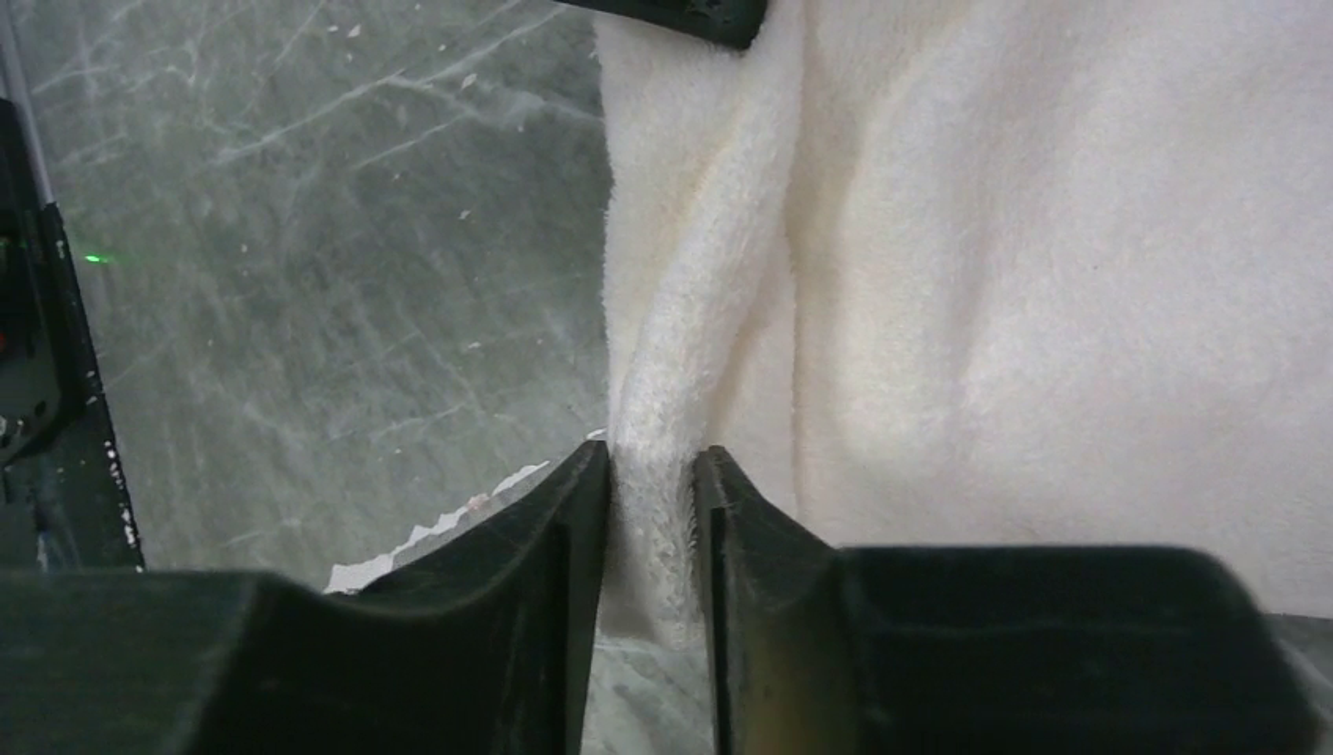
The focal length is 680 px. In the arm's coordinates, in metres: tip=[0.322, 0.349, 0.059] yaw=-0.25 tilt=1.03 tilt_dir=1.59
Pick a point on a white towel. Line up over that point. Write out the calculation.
White towel: pixel (969, 219)
Where the gripper would land: (652, 459)
Error right in the picture ~ 0.065 m
Error up in the picture ~ 0.052 m
Picture right, in the arm's axes = (cos(yaw), sin(yaw)) = (cos(-0.25), sin(-0.25)) = (0.969, -0.247)
Picture up, in the arm's axes = (-sin(yaw), cos(yaw)) = (0.247, 0.969)
Move = error right * picture right + error up * picture up = 0.065 * (0.969, -0.247) + 0.052 * (0.247, 0.969) = (0.076, 0.034) m
Goal = tip + move = (0.322, 0.349) + (0.076, 0.034) = (0.398, 0.383) m
Length of the move = sqrt(0.076**2 + 0.034**2) = 0.083 m
Lined up before the move (within 0.02 m)? 0.083 >= 0.02, so no
